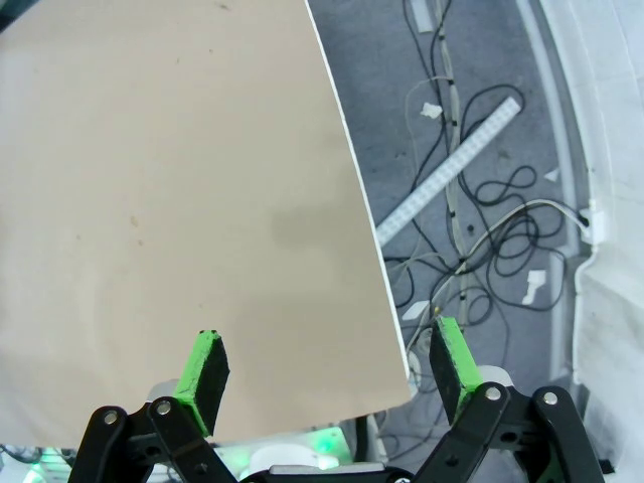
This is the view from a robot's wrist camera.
the point at (328, 447) vs the point at (508, 40) nearer:
The point at (328, 447)
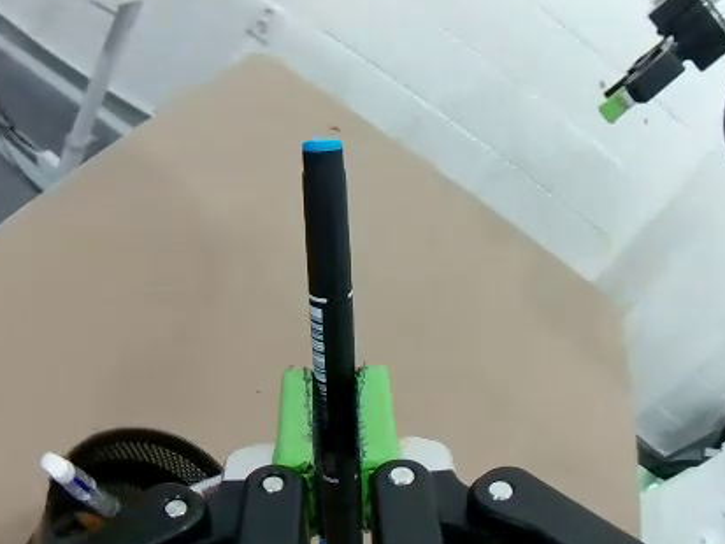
the point at (243, 150) vs the point at (636, 188) nearer:
The point at (243, 150)
